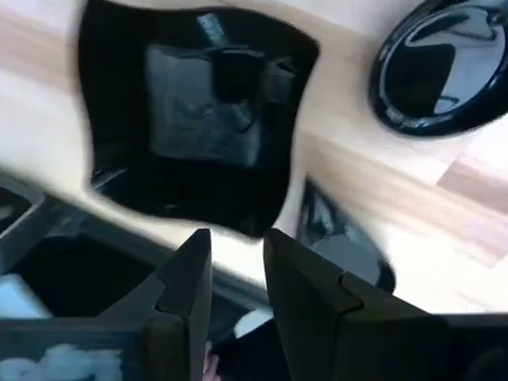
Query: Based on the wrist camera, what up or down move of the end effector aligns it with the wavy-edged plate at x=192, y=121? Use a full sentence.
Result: The gripper-frame vertical offset from the gripper line to the wavy-edged plate at x=192, y=121 comes out to 0.028 meters up.
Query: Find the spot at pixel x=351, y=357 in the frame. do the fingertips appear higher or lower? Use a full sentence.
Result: The fingertips are higher in the frame.
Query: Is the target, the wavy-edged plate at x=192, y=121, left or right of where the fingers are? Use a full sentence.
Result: Horizontally, the wavy-edged plate at x=192, y=121 is offset from the gripper to the left.
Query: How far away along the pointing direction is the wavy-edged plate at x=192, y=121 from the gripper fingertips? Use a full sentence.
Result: The fingertips would draw level with the wavy-edged plate at x=192, y=121 after a forward move of 0.071 meters.
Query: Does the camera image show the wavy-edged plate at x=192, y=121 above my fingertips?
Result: Yes.
